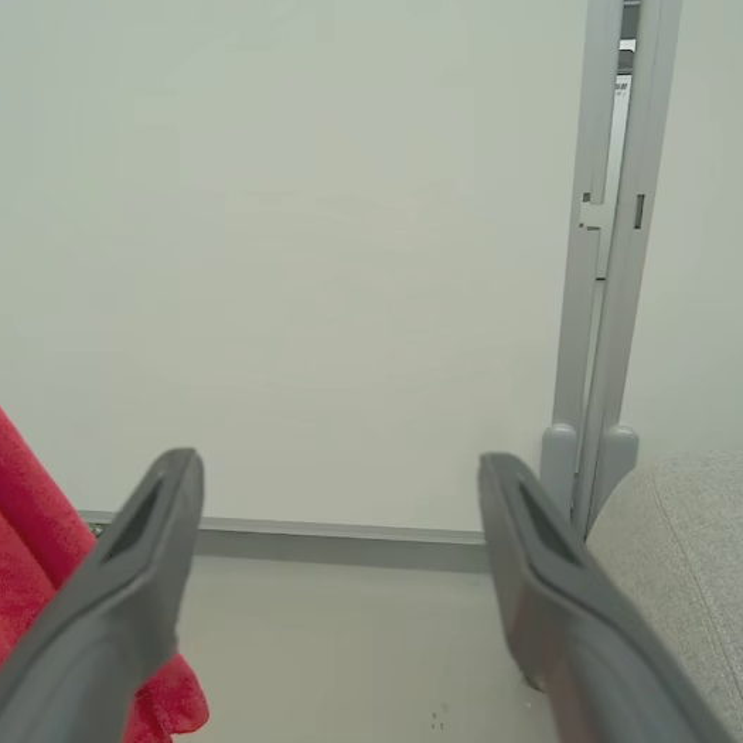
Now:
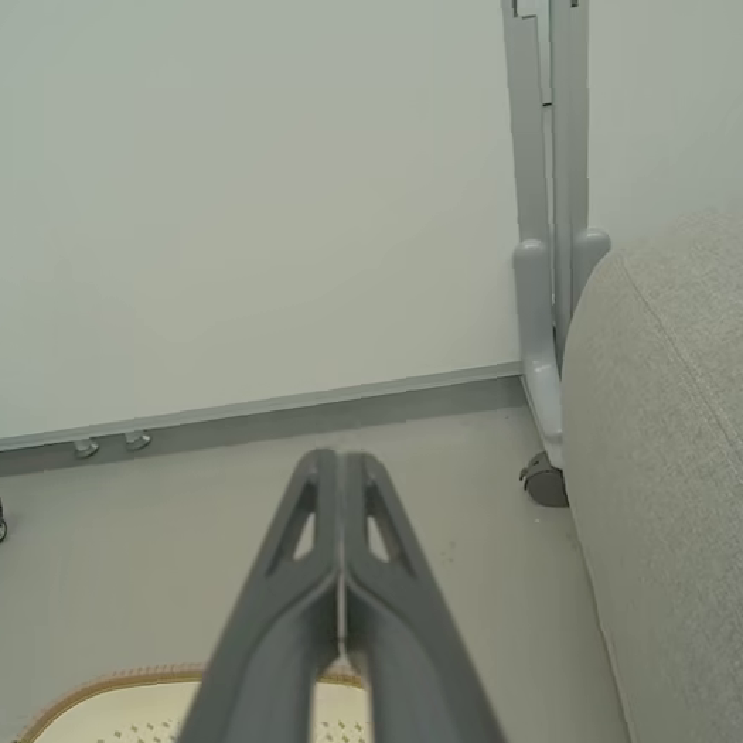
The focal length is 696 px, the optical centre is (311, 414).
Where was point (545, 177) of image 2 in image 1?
[585, 369]
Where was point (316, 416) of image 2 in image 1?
[322, 546]
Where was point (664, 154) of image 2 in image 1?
[701, 371]
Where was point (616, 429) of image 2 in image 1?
hidden
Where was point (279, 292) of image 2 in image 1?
[312, 423]
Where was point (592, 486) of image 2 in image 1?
hidden
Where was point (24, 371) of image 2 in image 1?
[50, 446]
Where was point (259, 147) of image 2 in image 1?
[322, 290]
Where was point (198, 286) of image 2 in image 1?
[236, 402]
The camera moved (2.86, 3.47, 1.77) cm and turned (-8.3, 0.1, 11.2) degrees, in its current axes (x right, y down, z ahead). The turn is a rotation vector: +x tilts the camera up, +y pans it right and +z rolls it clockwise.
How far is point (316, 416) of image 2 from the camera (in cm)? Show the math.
Same point in image 1: (322, 546)
Lens distortion: small
With the camera's turn undone = (322, 546) rotated by (8.3, -0.1, -11.2) degrees = (336, 440)
Disparity in y = 440 - 416 = 24 px
Pixels from centre = 440 - 414 = 26 px
Depth = (focal length * move down - pixels from centre * move ahead) / disparity = (696 * 3.47 - 26 * 1.77) / 24 = (2415.12 - 46.02) / 24 = 2369.1 / 24 = 98.7 cm
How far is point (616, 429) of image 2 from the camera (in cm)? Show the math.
Same point in image 1: hidden, so can't triangulate
Depth ~ 42.1 cm
